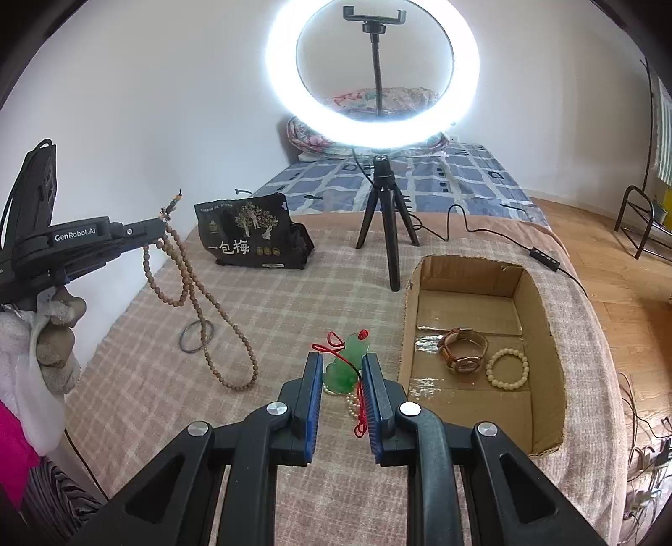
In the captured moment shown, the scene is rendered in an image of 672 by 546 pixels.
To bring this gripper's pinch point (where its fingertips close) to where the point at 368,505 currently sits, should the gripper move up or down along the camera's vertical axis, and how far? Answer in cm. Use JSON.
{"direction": "down", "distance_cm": 16.9}

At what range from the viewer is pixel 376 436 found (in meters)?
0.07

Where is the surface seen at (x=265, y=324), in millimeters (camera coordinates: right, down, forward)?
(-111, 50, 383)

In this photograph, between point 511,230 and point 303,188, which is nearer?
point 511,230

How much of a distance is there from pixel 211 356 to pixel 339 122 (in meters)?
0.38

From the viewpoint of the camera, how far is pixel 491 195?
25.66 inches

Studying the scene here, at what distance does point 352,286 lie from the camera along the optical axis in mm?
416

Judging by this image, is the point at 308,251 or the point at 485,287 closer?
the point at 485,287

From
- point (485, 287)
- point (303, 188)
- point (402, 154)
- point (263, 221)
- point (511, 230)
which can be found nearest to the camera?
point (485, 287)

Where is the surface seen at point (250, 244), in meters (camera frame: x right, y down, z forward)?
(-0.170, -0.091, 0.472)

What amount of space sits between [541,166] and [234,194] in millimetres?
1752

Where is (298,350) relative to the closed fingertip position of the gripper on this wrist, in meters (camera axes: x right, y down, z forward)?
(-0.055, 0.042, 0.210)

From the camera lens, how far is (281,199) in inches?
15.51

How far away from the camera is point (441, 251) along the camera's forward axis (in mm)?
450

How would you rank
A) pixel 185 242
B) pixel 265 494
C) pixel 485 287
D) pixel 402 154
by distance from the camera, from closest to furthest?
pixel 265 494, pixel 485 287, pixel 185 242, pixel 402 154

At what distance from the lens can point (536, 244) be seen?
0.43 metres

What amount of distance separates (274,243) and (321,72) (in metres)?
1.41

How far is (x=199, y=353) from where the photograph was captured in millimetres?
355

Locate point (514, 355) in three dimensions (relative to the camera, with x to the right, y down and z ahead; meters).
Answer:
(0.225, 0.082, 0.266)

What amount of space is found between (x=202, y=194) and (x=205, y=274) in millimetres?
352

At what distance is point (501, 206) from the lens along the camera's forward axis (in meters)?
0.59

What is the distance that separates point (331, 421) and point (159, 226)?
26.3 cm

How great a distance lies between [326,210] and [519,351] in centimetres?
55.7

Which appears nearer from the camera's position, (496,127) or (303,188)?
(303,188)

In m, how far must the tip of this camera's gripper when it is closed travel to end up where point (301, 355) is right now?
0.21

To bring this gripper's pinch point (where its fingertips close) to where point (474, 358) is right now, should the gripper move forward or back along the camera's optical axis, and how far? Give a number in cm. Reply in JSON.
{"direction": "forward", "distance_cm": 12.6}

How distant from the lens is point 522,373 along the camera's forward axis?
244 millimetres
